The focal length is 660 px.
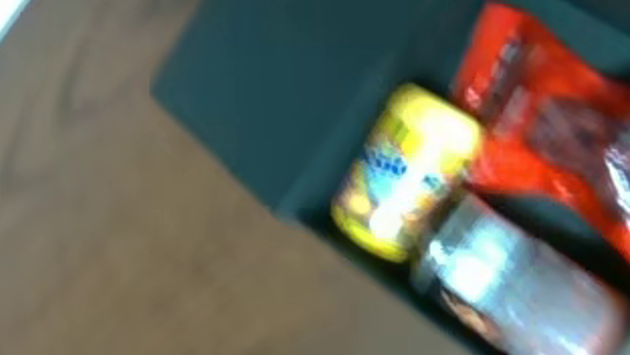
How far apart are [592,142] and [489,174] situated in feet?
0.20

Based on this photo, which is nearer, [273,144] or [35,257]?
[273,144]

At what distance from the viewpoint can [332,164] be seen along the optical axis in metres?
0.39

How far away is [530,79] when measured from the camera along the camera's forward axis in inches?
14.65

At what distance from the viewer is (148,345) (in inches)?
19.40

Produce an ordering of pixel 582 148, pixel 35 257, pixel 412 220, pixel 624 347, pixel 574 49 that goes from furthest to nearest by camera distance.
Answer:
pixel 35 257 → pixel 574 49 → pixel 412 220 → pixel 582 148 → pixel 624 347

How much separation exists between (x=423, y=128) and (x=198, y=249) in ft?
0.66

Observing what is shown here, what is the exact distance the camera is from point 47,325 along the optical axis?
52.7 centimetres

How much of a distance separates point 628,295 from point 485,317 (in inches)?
3.37

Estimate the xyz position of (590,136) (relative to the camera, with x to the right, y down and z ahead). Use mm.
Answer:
(144, -21, 351)

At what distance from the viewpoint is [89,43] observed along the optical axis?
52.8 cm

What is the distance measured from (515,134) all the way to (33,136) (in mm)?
389

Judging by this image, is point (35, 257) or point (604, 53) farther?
point (35, 257)

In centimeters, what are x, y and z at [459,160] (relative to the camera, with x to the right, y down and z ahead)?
(8.1, -0.9, 37.7)

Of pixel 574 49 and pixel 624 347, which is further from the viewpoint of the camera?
pixel 574 49

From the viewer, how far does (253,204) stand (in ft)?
1.55

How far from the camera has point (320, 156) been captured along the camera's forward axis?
0.38 m

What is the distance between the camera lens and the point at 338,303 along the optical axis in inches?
17.54

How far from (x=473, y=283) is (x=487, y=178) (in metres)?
0.07

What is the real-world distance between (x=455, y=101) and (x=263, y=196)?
13.6cm

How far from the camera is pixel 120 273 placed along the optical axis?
50.5 centimetres

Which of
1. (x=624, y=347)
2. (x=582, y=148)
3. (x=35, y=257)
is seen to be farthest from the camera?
(x=35, y=257)

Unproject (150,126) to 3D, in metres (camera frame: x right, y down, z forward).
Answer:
(-0.127, -0.039, 0.504)
